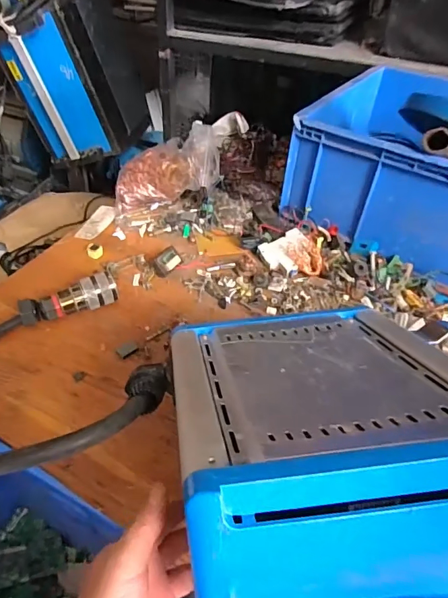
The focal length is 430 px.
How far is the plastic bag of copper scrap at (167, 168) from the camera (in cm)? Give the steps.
Edge pixels: (116, 204), (218, 146)
True span ≈ 21.3 cm
Span in the image = √((218 − 116)² + (204 − 146)²) = 117 px
Depth = focal length × true span / span in the image = 430 × 21.3 / 117 = 78.3 cm
